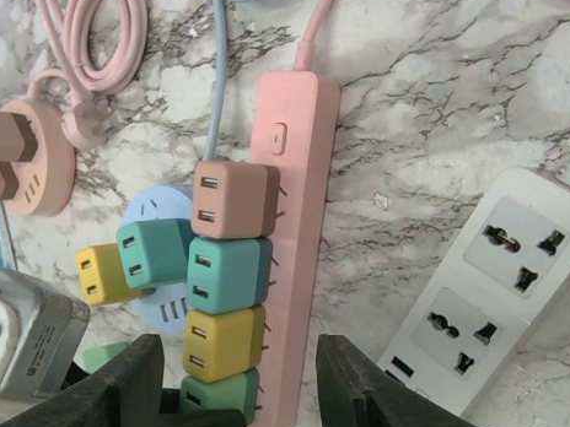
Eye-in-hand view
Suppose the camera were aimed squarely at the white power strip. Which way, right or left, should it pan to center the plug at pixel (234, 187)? Left
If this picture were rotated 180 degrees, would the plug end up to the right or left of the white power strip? Right
